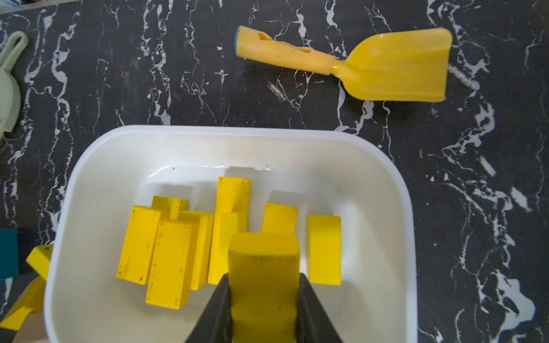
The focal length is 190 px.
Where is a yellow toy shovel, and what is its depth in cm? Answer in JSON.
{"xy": [386, 65], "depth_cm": 19.0}
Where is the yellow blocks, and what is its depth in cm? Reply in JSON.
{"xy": [169, 261], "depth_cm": 15.2}
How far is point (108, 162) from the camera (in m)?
0.16
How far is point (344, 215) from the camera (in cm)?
18.1
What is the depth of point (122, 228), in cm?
18.5
